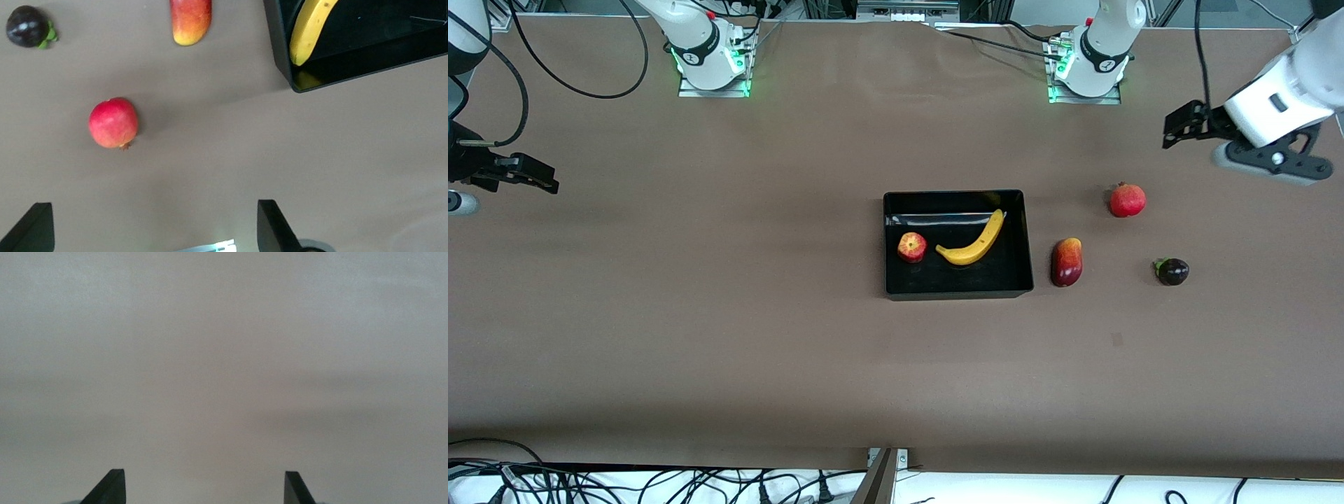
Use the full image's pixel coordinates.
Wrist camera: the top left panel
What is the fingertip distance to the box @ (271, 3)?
About 15.6 in
